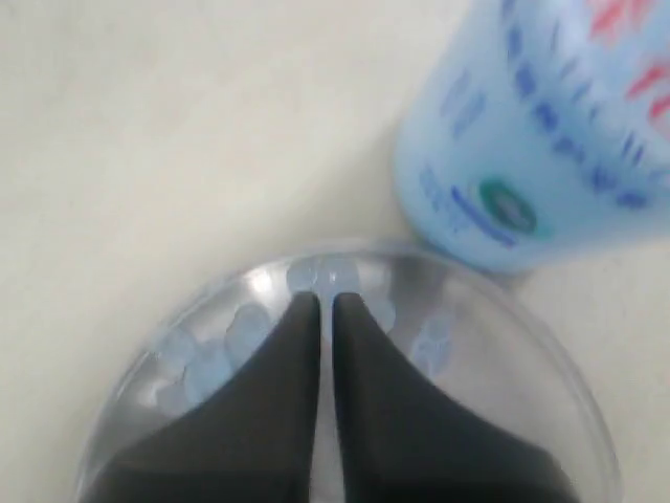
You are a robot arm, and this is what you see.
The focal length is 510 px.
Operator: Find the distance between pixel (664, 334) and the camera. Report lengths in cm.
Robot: Close to 22.9 cm.
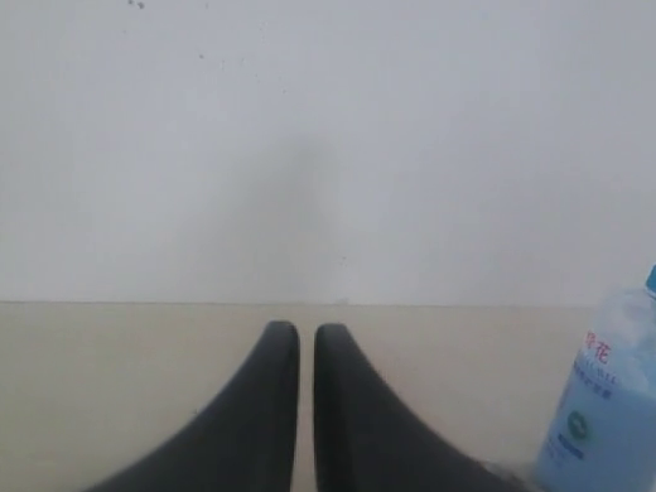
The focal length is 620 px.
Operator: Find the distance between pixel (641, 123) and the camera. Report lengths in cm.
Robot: Close to 83.4 cm.
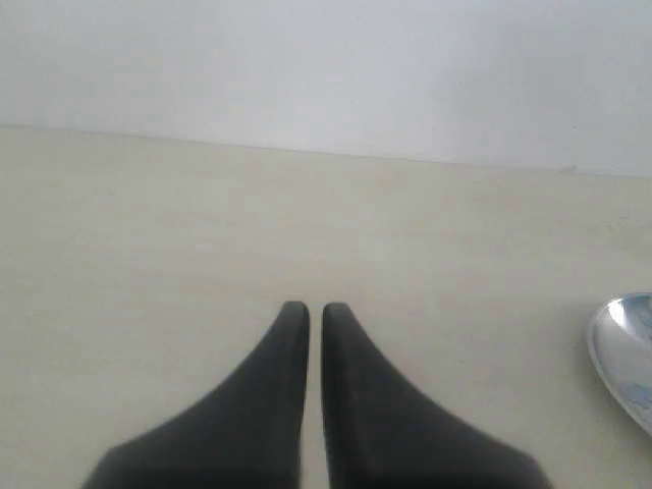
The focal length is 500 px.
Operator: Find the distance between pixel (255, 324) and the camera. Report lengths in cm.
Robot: Close to 40.5 cm.
